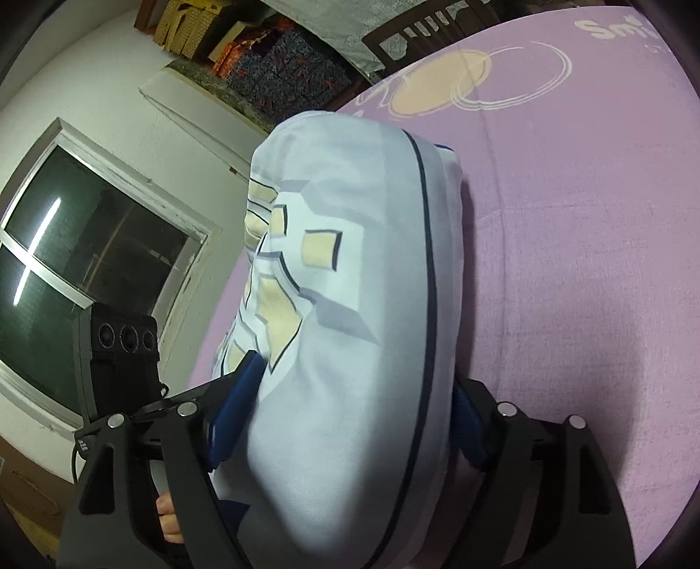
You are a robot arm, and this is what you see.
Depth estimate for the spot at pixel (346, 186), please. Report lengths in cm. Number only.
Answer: 9.7
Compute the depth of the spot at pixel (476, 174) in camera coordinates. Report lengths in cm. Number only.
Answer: 15.0
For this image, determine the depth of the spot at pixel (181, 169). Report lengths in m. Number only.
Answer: 0.968
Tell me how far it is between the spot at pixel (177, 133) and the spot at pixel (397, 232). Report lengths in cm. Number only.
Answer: 136.9
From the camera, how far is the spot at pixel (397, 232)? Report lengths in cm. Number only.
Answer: 8.6
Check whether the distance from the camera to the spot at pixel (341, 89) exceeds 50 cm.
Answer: Yes
